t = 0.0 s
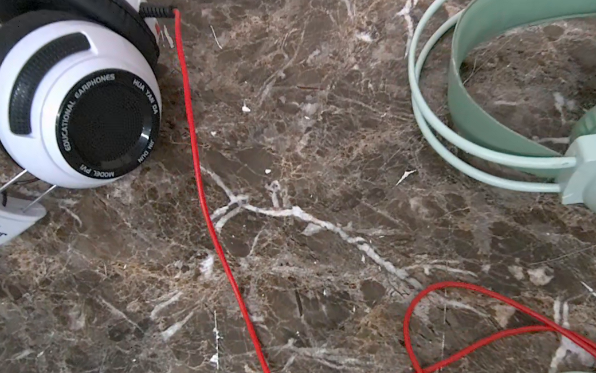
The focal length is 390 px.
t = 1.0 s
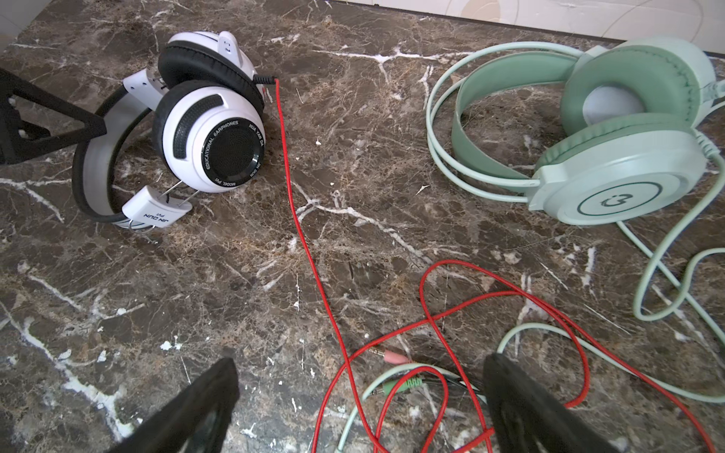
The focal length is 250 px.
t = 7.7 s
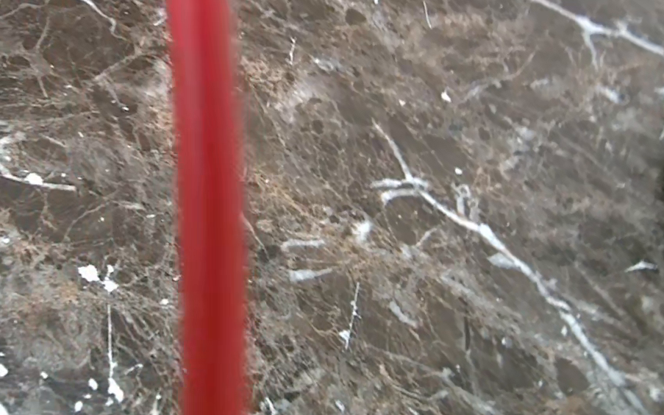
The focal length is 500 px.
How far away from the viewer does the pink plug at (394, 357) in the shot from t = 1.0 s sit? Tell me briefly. Depth: 22.1 centimeters.
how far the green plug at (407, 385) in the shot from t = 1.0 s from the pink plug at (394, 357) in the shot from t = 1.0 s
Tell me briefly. My estimate is 2.3 centimeters.
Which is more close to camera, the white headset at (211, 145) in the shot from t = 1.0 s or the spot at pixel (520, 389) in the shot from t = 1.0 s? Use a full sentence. The spot at pixel (520, 389) in the shot from t = 1.0 s sits closer.
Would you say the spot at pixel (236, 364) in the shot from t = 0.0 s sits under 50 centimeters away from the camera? yes
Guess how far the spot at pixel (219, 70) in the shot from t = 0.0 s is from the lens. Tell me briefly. Depth: 34.2 centimeters.
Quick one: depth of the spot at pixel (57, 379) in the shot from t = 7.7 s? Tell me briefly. Depth: 19.6 centimeters.
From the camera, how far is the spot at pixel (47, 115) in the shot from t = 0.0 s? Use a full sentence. The camera is 23.7 centimeters from the spot at pixel (47, 115) in the shot from t = 0.0 s.
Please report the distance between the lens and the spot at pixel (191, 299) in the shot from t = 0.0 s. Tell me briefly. Its depth is about 26.0 centimeters.
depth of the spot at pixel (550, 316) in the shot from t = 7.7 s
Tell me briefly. Estimated at 29.5 centimeters.
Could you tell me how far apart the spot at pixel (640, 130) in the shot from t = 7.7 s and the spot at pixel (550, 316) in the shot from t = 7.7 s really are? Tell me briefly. Around 16.1 centimeters, point to point.
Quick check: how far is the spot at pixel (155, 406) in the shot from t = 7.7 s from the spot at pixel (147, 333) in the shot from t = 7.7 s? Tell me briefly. Best guess: 3.1 centimeters.
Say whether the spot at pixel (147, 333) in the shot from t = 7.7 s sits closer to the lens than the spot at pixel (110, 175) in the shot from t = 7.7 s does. yes
